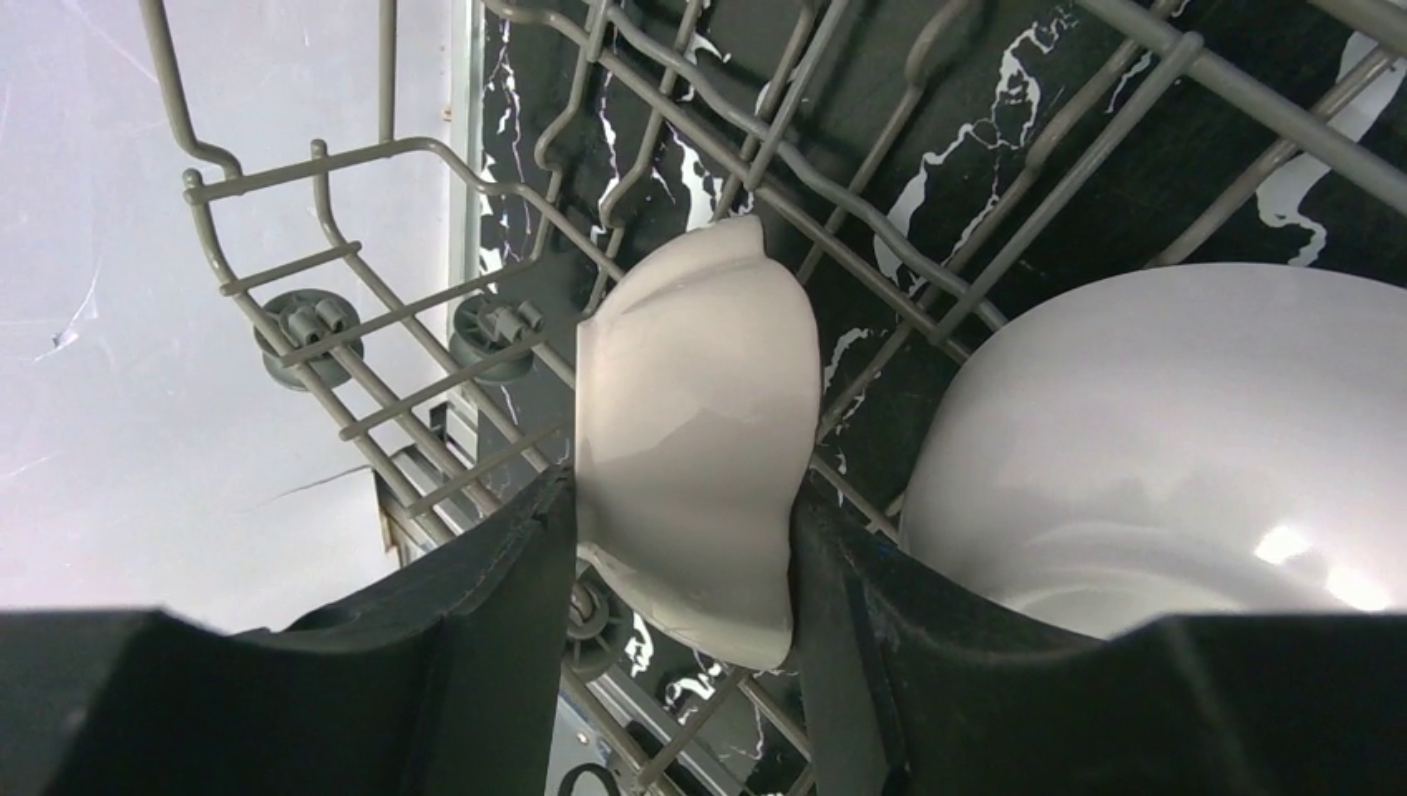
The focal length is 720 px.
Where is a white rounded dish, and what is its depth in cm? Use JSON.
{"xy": [696, 344], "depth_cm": 11.1}
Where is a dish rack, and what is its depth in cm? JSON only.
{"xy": [944, 307], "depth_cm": 16.3}
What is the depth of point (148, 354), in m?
0.29
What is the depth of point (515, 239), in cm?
26.2
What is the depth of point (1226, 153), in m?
0.12
